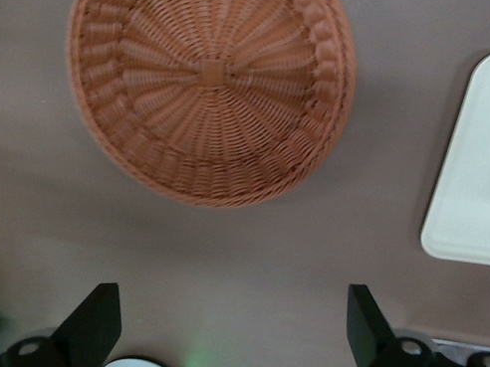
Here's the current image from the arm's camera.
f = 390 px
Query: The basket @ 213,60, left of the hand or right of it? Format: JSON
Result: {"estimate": "left"}
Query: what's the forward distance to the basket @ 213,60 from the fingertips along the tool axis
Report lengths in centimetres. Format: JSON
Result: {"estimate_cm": 28.8}
